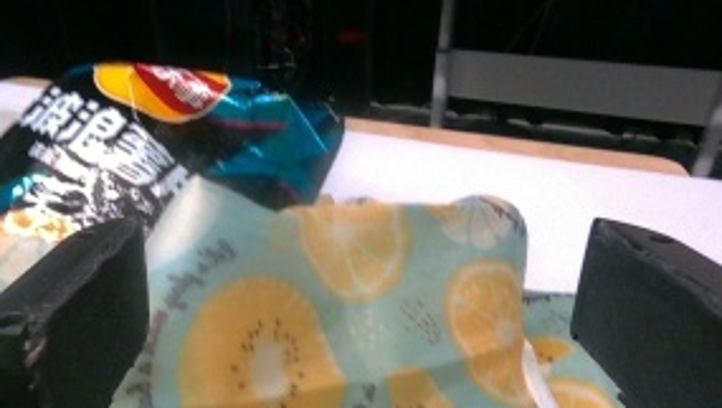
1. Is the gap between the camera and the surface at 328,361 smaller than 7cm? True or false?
False.
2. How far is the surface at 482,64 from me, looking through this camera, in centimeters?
169.7cm.
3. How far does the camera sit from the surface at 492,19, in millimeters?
1782mm.
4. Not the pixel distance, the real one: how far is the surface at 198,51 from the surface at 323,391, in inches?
64.1in.
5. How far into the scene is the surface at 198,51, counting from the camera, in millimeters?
1620mm.
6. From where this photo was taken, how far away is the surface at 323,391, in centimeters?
14.9cm.
